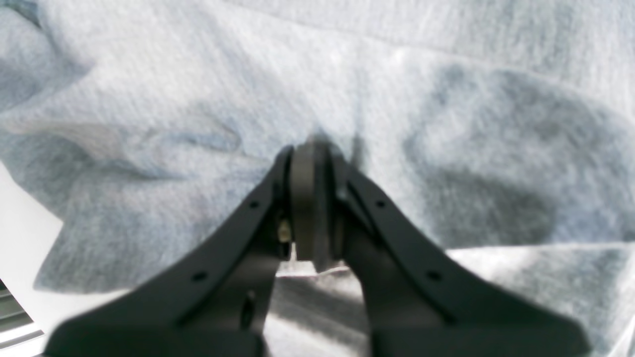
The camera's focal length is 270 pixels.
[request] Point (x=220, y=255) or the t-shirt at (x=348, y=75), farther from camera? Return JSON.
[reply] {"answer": "t-shirt at (x=348, y=75)"}
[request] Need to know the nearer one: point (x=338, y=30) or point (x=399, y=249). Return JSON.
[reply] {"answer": "point (x=399, y=249)"}
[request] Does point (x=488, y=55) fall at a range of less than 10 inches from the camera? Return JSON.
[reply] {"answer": true}
